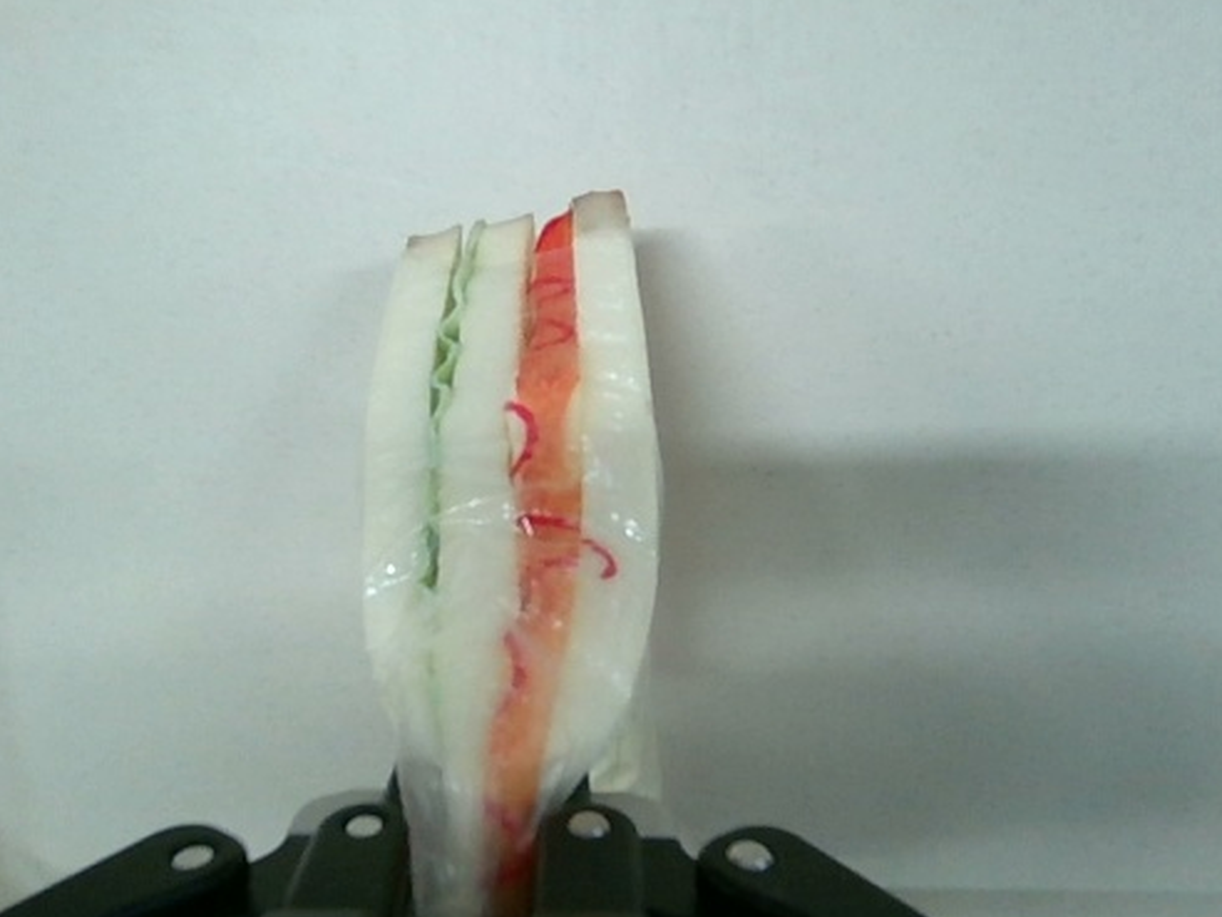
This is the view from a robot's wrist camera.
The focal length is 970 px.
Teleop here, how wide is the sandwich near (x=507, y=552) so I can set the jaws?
Approximately 0.043 metres
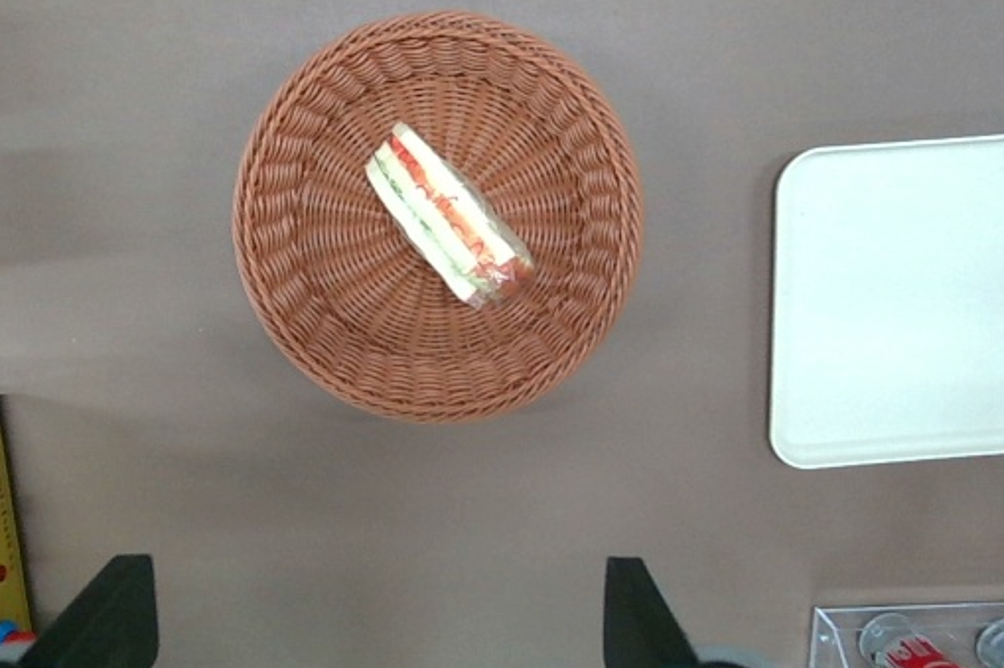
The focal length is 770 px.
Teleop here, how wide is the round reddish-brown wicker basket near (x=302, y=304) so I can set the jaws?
Approximately 0.293 metres
